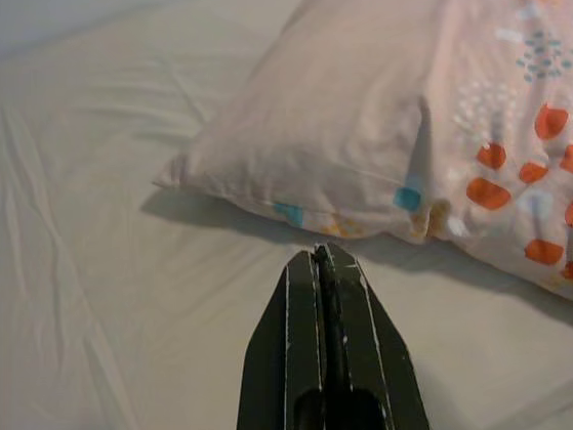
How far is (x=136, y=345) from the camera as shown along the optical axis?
42.7 cm

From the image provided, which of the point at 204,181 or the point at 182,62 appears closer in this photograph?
the point at 204,181

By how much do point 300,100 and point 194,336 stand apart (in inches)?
10.19

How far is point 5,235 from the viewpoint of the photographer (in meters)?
0.518

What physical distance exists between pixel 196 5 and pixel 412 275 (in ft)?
2.258

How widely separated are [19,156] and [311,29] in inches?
17.72

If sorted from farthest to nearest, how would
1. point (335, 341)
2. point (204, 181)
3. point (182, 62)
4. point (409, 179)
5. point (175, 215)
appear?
point (182, 62)
point (175, 215)
point (204, 181)
point (409, 179)
point (335, 341)

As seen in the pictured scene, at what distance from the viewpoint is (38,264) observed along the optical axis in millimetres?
490

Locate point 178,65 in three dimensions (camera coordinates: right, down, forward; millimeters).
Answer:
(-178, -248, 693)

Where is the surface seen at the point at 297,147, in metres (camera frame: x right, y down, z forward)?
(0.011, -0.063, 0.391)

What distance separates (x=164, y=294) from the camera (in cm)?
45.6

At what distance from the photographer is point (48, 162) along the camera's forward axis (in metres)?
0.587

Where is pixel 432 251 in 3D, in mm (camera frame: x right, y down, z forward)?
(151, 38, 433)

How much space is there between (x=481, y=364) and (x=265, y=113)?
1.026 ft

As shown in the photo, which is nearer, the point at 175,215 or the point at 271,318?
the point at 271,318

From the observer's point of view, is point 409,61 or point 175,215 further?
point 175,215

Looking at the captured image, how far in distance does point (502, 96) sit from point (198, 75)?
462mm

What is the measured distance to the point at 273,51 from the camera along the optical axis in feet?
1.518

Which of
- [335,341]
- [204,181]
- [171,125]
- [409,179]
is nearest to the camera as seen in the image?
[335,341]

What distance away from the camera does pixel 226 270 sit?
1.517ft

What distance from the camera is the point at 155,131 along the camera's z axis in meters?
0.595

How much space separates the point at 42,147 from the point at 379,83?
1.617 ft

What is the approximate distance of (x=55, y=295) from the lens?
466 mm
